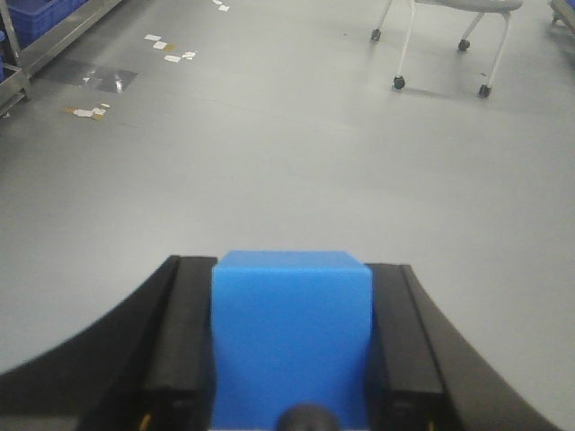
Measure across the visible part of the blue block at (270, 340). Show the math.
Real size ≈ 3.6 cm
Opposite edges: (213, 340), (370, 340)
Size in pixels = 370 − 213 = 157 px
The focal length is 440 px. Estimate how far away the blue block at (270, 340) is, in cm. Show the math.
Depth = focal length × real size / size in pixels = 440 × 3.6 / 157 = 10.1 cm
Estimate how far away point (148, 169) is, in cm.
151.7
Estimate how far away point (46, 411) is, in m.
0.063
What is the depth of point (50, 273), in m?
1.197
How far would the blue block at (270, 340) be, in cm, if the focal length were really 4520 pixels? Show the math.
Depth = focal length × real size / size in pixels = 4520 × 3.6 / 157 = 103.6 cm
